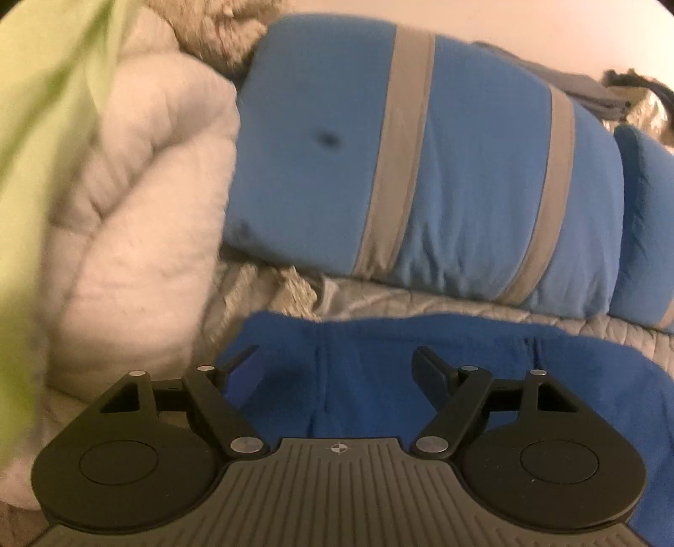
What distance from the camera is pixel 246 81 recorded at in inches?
11.46

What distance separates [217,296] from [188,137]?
0.164m

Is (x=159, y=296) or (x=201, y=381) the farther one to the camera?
(x=159, y=296)

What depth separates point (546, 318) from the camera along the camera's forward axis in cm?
36.6

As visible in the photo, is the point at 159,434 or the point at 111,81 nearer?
the point at 159,434

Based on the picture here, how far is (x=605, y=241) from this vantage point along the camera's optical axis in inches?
12.74

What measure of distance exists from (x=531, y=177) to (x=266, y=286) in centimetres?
33.2

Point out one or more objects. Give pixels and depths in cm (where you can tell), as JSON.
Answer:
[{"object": "green blanket", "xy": [38, 147]}, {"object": "blue fleece garment", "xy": [379, 379], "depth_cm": 20.8}, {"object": "rolled white comforter", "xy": [139, 211], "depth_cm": 21.0}, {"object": "quilted bedspread", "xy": [421, 301], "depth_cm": 36.0}]

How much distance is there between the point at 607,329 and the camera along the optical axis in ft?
1.173

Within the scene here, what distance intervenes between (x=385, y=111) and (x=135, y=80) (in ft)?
0.788

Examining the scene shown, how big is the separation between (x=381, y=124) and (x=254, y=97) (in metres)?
0.141

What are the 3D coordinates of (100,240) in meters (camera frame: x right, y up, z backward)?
(-0.181, 0.031, -0.185)

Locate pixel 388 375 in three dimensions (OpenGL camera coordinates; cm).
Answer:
(3.4, -6.6, -21.1)

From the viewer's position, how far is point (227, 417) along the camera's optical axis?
7.1 cm

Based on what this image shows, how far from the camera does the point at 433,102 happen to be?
0.948 feet

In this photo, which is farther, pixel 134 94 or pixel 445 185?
pixel 445 185

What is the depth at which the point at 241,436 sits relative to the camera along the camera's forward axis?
6.3 cm

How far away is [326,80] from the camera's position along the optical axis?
0.286 m
